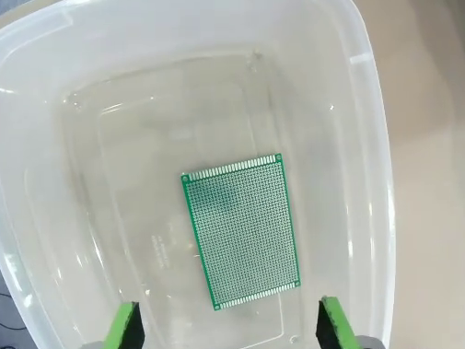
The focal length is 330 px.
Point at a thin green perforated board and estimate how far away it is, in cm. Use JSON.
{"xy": [236, 201], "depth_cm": 25.6}
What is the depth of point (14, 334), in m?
1.126
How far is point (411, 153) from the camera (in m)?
0.279
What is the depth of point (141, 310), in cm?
26.9
